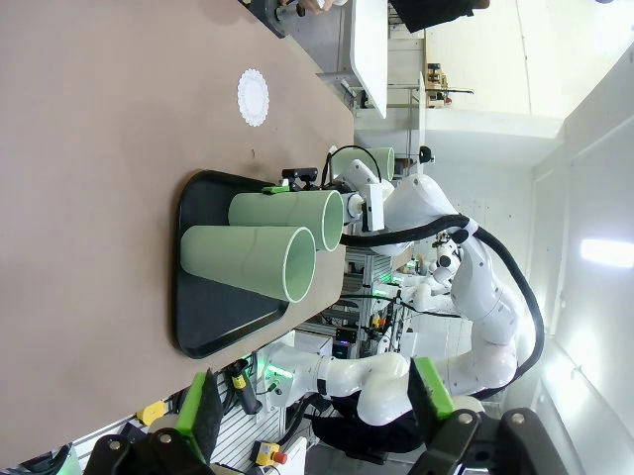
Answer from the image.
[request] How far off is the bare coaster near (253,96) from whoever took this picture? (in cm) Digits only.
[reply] 55.7
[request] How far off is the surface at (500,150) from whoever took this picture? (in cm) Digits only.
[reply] 395.2
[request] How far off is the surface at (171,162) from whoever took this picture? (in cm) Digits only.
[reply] 41.1
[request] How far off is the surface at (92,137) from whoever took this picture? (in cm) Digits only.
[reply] 29.7
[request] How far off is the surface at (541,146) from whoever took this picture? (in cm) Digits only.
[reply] 349.4
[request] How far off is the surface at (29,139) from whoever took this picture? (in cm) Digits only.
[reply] 23.1
